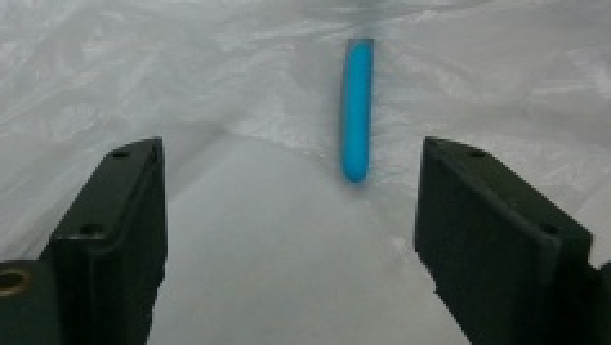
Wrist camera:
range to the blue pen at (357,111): 18.4 centimetres
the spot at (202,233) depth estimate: 16.8 centimetres
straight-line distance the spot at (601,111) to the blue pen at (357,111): 8.2 centimetres
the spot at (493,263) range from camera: 8.1 centimetres
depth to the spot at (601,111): 19.5 centimetres
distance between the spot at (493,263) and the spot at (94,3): 18.1 centimetres
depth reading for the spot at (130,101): 18.7 centimetres
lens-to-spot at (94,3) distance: 20.5 centimetres
